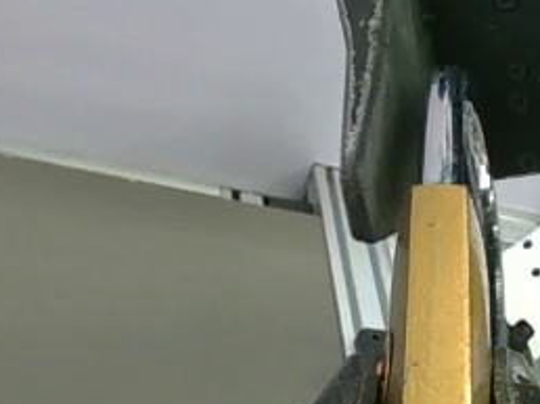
the depth at point column 254, row 107, in mm?
Answer: 783 mm.
How far does the camera sit from point column 312, row 298, in mm?
Answer: 705 mm.
Give the 3D distance separating point column 312, row 298 and point column 155, row 315. In mm, please.
Answer: 137 mm.
Which is further into the scene, point column 342, row 206 or point column 505, row 139?
Answer: Point column 342, row 206.
Which is closer to the camera if you compare point column 32, row 392 and point column 208, row 143?
Answer: Point column 32, row 392.
Estimate depth: point column 155, row 315. In mm, please.
Answer: 641 mm.
